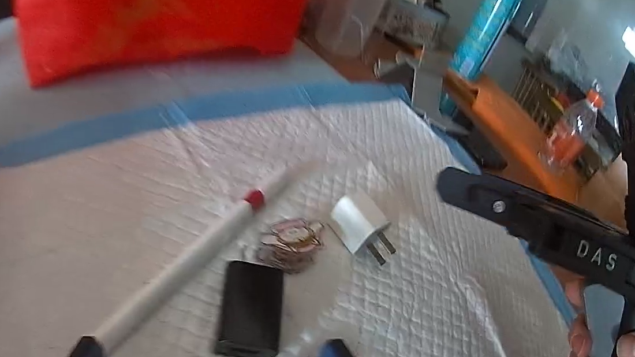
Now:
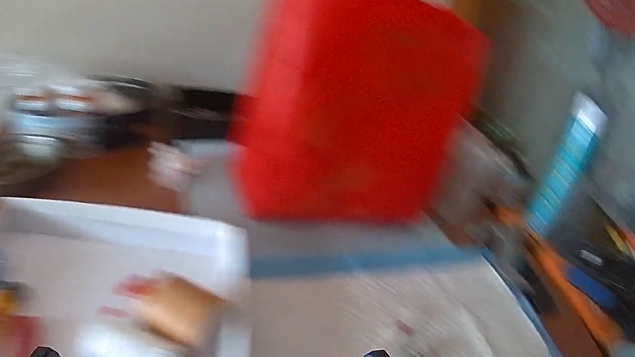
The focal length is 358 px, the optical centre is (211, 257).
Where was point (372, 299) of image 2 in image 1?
[199, 158]
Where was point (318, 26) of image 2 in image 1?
out of view
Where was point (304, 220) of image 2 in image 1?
[111, 73]
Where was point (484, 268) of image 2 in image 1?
[395, 109]
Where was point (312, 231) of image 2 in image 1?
[118, 83]
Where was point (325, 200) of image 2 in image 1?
[123, 36]
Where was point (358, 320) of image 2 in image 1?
[169, 194]
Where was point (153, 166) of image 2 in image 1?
out of view
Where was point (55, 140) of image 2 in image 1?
out of view
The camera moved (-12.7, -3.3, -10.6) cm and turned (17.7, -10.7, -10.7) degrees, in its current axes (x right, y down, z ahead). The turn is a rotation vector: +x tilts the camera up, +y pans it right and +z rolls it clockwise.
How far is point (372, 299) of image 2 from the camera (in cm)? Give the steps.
Match in image 1: (199, 158)
Lens distortion: too large to triangulate
Depth ≈ 34.8 cm
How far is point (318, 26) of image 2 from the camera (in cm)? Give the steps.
Match in image 1: out of view, so can't triangulate
Depth ≈ 26.5 cm
